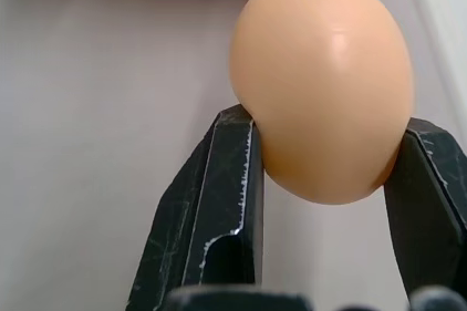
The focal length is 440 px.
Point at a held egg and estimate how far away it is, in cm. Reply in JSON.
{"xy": [322, 99], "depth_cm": 7.7}
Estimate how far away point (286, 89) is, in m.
0.079
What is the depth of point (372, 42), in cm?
8.2
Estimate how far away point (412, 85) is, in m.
0.088
